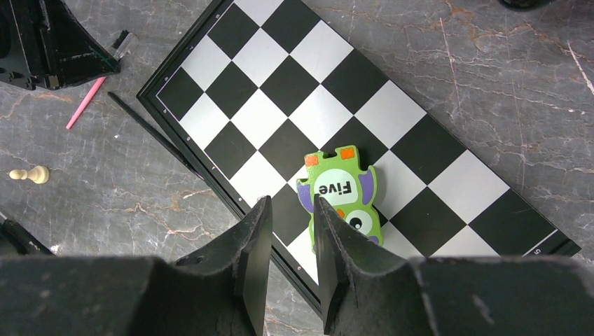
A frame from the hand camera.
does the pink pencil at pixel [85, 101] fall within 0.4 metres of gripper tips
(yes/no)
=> yes
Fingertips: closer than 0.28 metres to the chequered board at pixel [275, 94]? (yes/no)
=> yes
